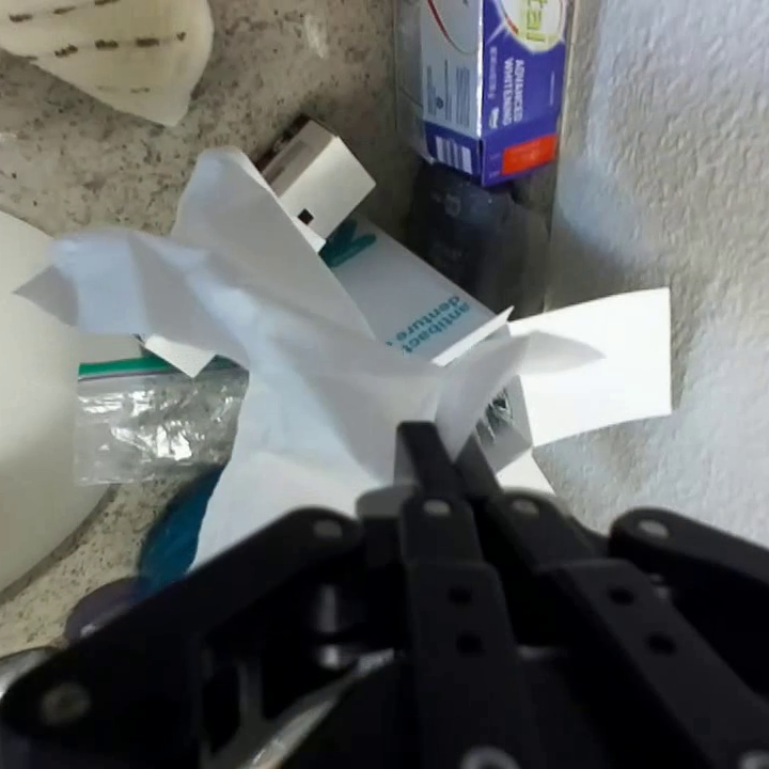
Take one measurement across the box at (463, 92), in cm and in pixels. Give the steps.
True span ~ 8.9 cm
Opposite edges: (398, 92), (563, 92)
Span in the image = 563 - 398 = 165 px
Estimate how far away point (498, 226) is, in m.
0.47
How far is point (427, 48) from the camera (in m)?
0.40
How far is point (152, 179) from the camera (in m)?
0.42
